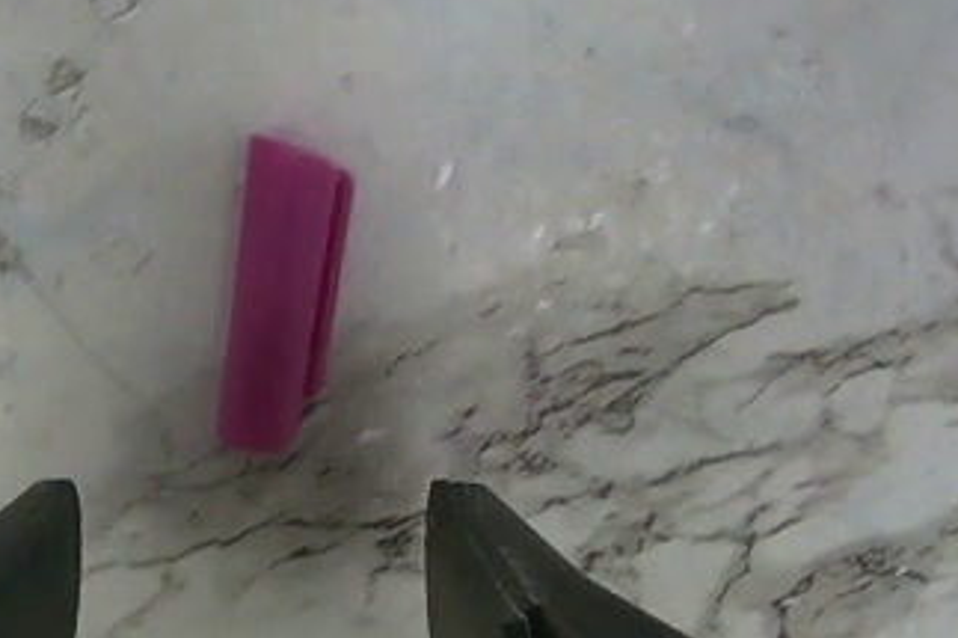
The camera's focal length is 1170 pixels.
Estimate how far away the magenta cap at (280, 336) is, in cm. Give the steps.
Physical size ~ 4.3 cm
Edges: (268, 451), (302, 150)
Size in pixels = sqrt((302 - 268)**2 + (451 - 150)**2) = 303 px
Depth = focal length * physical size / size in pixels = 1170 * 4.3 / 303 = 16.6 cm
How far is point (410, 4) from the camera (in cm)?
14.9
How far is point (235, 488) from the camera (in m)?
0.17
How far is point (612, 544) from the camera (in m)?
0.18
